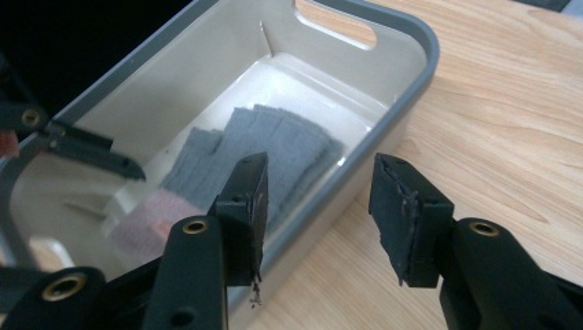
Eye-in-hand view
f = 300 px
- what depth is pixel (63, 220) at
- 231 millimetres
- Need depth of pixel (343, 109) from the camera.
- 269 millimetres
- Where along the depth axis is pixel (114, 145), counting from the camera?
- 255 millimetres
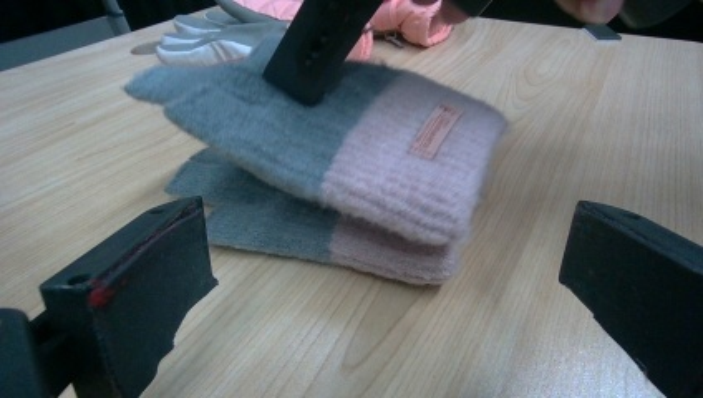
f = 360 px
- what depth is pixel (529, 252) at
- 160 millimetres
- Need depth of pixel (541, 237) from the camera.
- 167 millimetres
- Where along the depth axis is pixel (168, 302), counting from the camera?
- 72 millimetres
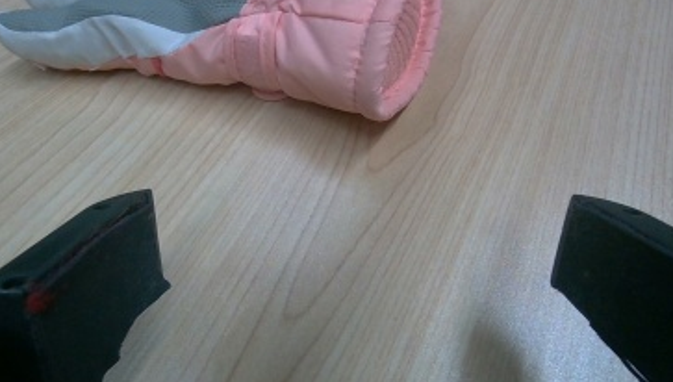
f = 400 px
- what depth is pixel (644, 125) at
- 151 millimetres
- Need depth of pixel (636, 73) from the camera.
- 167 millimetres
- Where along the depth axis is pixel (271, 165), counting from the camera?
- 148 millimetres
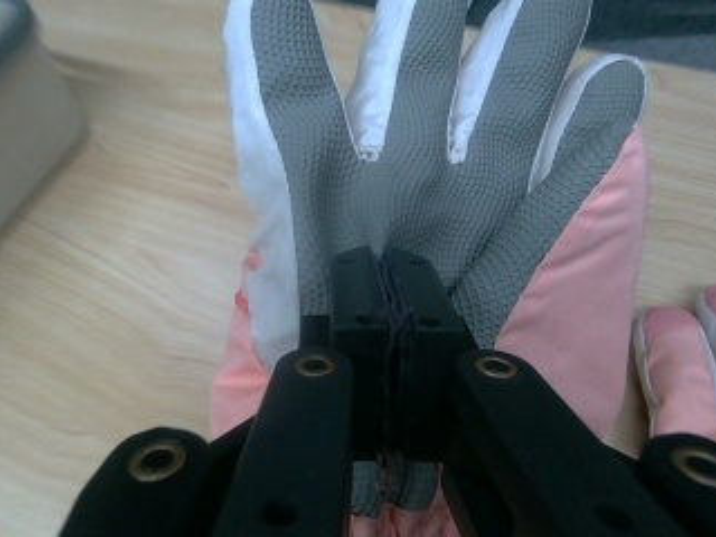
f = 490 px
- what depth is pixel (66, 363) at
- 235 millimetres
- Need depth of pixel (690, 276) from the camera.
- 254 millimetres
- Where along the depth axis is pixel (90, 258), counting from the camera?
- 266 millimetres
